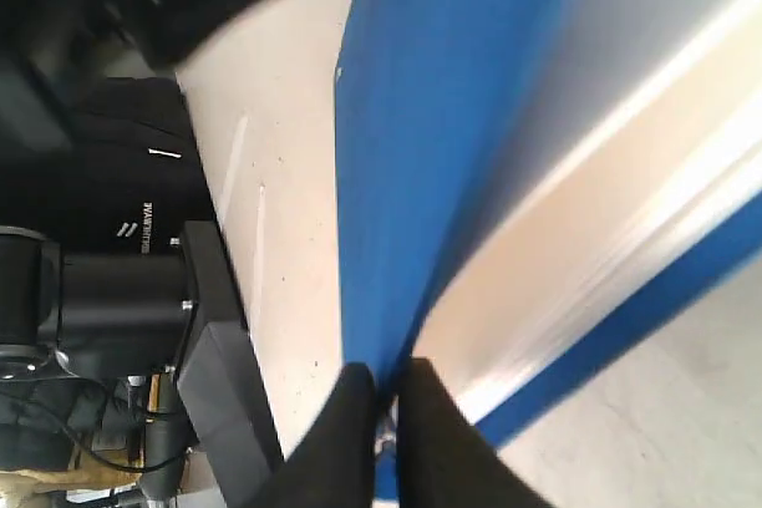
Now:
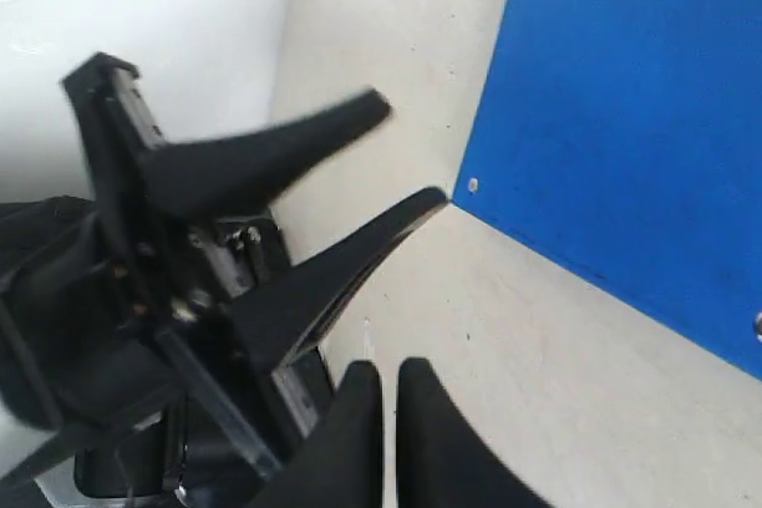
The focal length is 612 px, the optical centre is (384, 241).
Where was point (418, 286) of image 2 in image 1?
[312, 147]
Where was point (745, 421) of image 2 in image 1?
[608, 273]
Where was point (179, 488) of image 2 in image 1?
[59, 354]
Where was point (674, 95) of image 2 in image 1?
out of view
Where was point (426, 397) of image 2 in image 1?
on the gripper
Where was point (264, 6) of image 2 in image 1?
out of view
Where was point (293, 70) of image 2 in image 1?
out of view
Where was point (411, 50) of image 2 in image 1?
out of view
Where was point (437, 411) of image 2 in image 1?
on the gripper
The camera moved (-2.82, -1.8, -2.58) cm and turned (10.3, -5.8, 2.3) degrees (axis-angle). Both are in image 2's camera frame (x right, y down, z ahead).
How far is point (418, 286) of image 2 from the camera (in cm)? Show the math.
Match in image 1: (312, 147)
Lens distortion: small
Corrected for the turn = (312, 147) rotated by (-10.3, 5.8, -2.3) degrees = (373, 260)
Parallax in x = 373 - 418 = -45 px
Pixels from centre = 373 - 384 = -11 px
Depth = (focal length * move right - pixels from centre * move ahead) / parallax = (612 * (-2.82) - (-11) * (-2.58)) / (-45) = (-1725.84 - 28.38) / (-45) = -1754.22 / (-45) = 39.0 cm
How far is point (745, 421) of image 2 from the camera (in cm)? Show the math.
Match in image 1: (608, 273)
Lens distortion: small
Corrected for the turn = (608, 273) rotated by (-10.3, 5.8, -2.3) degrees = (692, 379)
Parallax in x = 692 - 745 = -53 px
Pixels from centre = 692 - 384 = 308 px
Depth = (focal length * move right - pixels from centre * move ahead) / parallax = (612 * (-2.82) - 308 * (-2.58)) / (-53) = (-1725.84 - (-794.64)) / (-53) = -931.2 / (-53) = 17.6 cm
